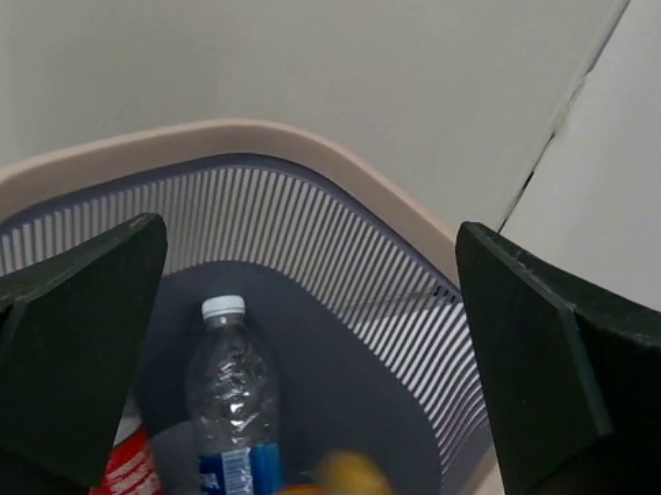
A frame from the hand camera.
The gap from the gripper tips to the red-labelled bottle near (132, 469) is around 24.6 cm.
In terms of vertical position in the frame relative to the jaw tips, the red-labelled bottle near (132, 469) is further down.
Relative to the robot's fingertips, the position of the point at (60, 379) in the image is lower.
